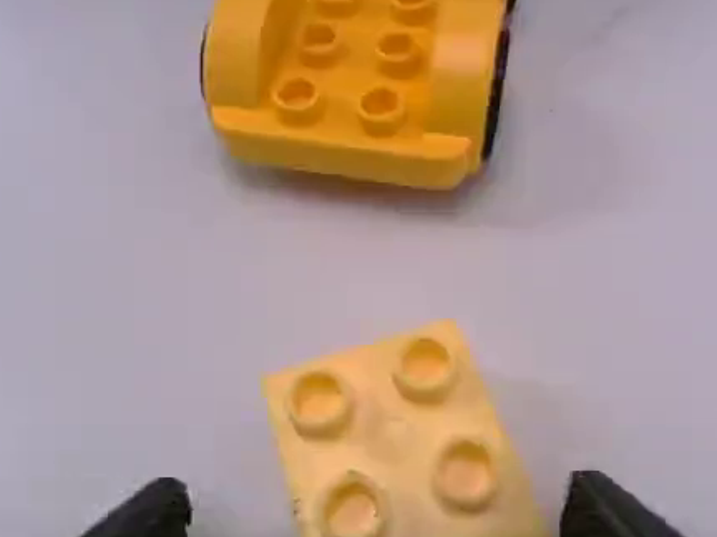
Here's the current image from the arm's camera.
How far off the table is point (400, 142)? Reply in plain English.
Its height is 0.022 m.
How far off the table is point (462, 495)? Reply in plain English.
Its height is 0.026 m.
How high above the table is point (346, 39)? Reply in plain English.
It's 0.023 m up.
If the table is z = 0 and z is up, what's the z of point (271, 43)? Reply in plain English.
Its height is 0.029 m.
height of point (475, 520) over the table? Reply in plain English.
It's 0.025 m up.
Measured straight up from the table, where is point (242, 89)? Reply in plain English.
It's 0.025 m up.
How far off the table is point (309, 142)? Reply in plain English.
It's 0.021 m up.
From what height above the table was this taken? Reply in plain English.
It's 0.114 m up.
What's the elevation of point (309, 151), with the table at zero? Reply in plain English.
Its height is 0.019 m.
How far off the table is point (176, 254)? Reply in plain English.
It's 0.000 m up.
